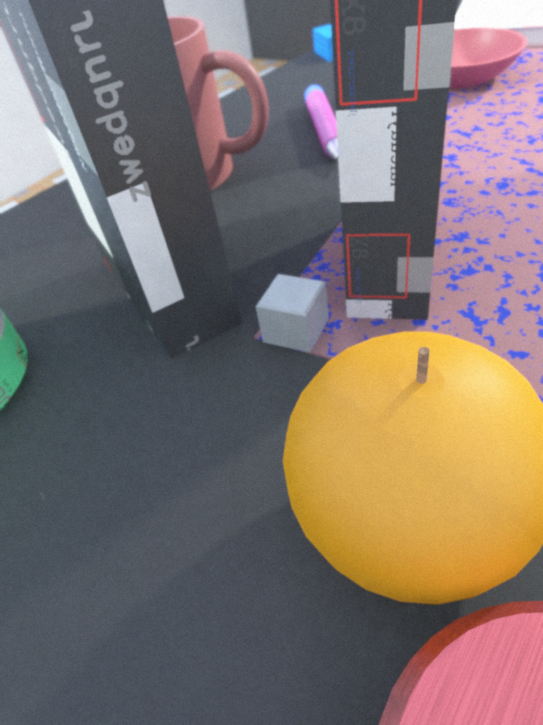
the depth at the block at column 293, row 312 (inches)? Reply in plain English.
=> The camera is 8.8 in from the block at column 293, row 312.
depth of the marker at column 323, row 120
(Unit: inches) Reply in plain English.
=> About 15.0 in from the camera.
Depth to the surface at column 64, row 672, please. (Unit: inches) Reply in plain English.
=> Estimated at 6.3 in.
